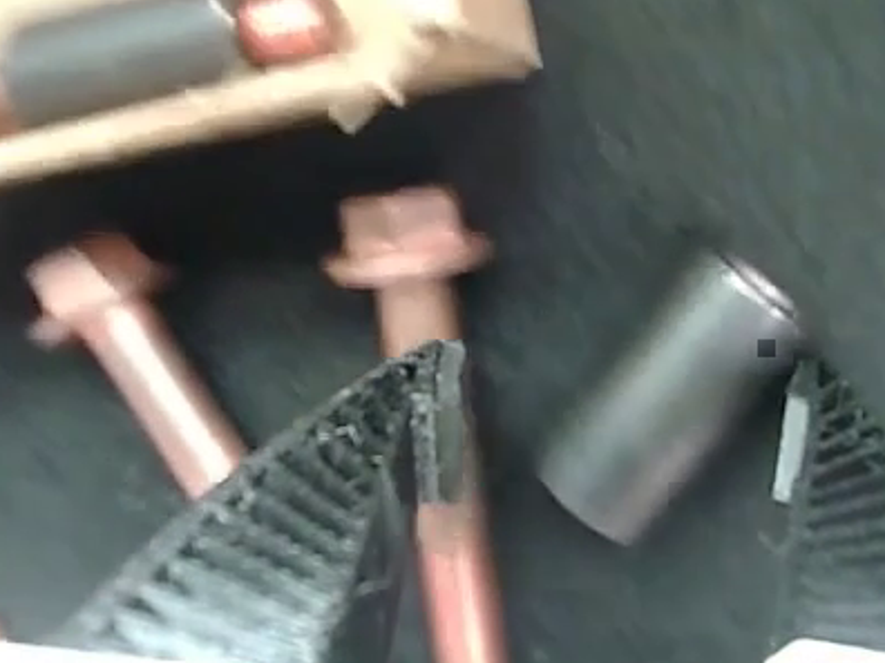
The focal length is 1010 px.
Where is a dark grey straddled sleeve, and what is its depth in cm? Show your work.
Location: (669, 394)
Edge pixels: (569, 509), (770, 282)
Apparent size = √((770 − 569)² + (509 − 282)²) = 303 px
Actual size ≈ 3.8 cm
Depth = focal length × actual size / apparent size = 1010 × 3.8 / 303 = 12.7 cm
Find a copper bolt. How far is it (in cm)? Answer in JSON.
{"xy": [461, 588], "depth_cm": 13.1}
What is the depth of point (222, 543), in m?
0.094
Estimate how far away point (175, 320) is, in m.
0.159
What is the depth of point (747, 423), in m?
0.134
